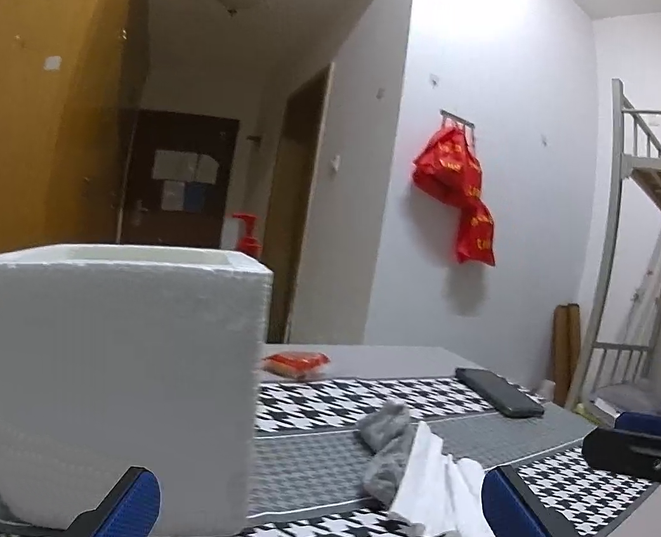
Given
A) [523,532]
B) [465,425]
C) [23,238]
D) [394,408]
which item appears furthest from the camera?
[23,238]

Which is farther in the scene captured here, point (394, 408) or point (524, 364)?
point (524, 364)

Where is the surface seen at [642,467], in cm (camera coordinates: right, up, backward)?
(12.8, -7.0, -10.4)

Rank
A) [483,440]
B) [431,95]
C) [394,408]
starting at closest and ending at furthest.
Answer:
1. [394,408]
2. [483,440]
3. [431,95]

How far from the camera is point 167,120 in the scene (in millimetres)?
3515

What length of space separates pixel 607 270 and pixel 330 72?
6.045 feet

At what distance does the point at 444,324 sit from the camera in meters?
1.74

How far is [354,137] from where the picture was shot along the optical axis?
184.9 cm

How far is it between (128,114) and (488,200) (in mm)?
2819

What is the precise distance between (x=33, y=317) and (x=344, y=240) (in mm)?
1710

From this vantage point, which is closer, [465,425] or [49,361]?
[49,361]

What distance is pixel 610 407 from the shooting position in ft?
4.05

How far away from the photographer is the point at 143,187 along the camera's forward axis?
3.50m

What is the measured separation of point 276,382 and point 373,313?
3.761 ft

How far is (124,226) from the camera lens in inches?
136.27

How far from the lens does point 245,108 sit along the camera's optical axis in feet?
12.51

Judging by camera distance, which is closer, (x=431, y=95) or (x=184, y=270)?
(x=184, y=270)

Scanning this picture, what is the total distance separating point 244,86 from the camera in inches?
148.39

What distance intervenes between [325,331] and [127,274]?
5.845 ft

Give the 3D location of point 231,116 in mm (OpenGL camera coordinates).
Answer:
(-992, 1616, -3770)

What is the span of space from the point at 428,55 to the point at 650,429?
5.756 feet

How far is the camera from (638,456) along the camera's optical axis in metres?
0.11

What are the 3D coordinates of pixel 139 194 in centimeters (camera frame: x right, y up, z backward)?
(-184.4, 80.3, -349.0)
